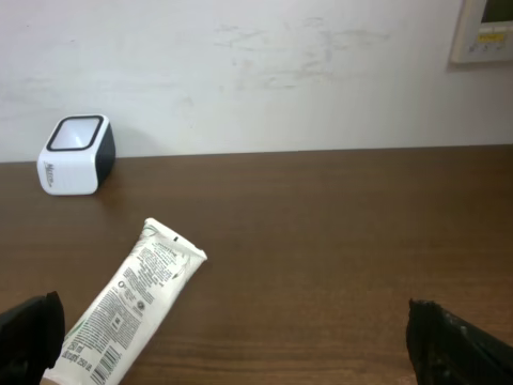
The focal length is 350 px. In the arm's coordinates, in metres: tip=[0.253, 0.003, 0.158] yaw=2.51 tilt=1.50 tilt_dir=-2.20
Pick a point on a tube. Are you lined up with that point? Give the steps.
Tube: at (109, 335)
Where the gripper would land if lowered straight down: below the picture
Offset right in the picture: about -0.095 m
Offset up in the picture: about 0.103 m
Picture right, in the arm's axes = (cos(yaw), sin(yaw)) = (cos(2.51), sin(2.51)) = (-0.807, 0.590)
Picture up, in the arm's axes = (-sin(yaw), cos(yaw)) = (-0.590, -0.807)
Move = offset right * picture right + offset up * picture up = -0.095 * (-0.807, 0.590) + 0.103 * (-0.590, -0.807) = (0.016, -0.139) m
Target = tip + move = (0.253, 0.003) + (0.016, -0.139) = (0.269, -0.136) m
Length of the move = sqrt(0.016^2 + (-0.139)^2) = 0.140 m
Lined up (within 0.02 m)? 0.140 >= 0.02, so no
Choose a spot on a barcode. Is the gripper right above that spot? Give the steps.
Barcode: at (109, 359)
Where the gripper would land if lowered straight down: below the picture
Offset right in the picture: about -0.093 m
Offset up in the picture: about 0.088 m
Picture right, in the arm's axes = (cos(yaw), sin(yaw)) = (cos(2.51), sin(2.51)) = (-0.807, 0.590)
Picture up, in the arm's axes = (-sin(yaw), cos(yaw)) = (-0.590, -0.807)
Move = offset right * picture right + offset up * picture up = -0.093 * (-0.807, 0.590) + 0.088 * (-0.590, -0.807) = (0.023, -0.126) m
Target = tip + move = (0.253, 0.003) + (0.023, -0.126) = (0.276, -0.123) m
Length of the move = sqrt(0.023^2 + (-0.126)^2) = 0.128 m
Lined up (within 0.02 m)? 0.128 >= 0.02, so no
